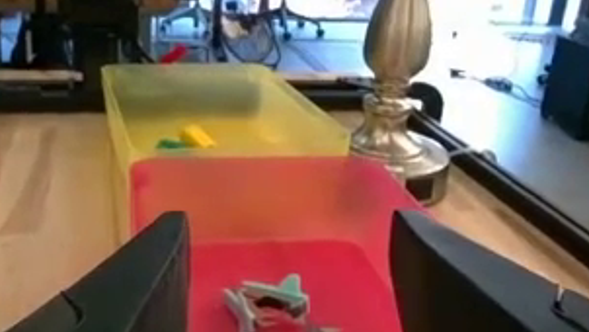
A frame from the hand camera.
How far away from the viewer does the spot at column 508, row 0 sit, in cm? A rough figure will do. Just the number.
447
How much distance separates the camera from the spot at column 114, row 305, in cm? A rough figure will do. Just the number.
7
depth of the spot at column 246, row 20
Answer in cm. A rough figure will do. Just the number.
390
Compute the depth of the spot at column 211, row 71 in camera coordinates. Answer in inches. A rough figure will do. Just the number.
29
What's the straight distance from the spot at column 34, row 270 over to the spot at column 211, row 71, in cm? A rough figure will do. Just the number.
37
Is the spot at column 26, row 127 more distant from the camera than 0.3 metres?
yep
